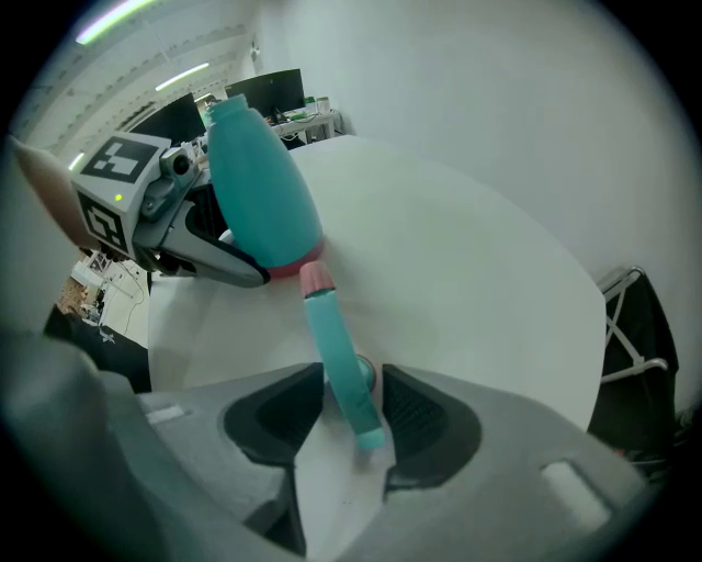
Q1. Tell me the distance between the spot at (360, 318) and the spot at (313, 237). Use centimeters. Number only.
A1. 8.4

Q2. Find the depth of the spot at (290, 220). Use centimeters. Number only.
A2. 12.2

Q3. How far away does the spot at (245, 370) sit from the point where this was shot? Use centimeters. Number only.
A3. 11.2

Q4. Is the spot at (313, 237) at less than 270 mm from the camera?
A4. Yep.

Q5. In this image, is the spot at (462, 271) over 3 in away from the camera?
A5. Yep.

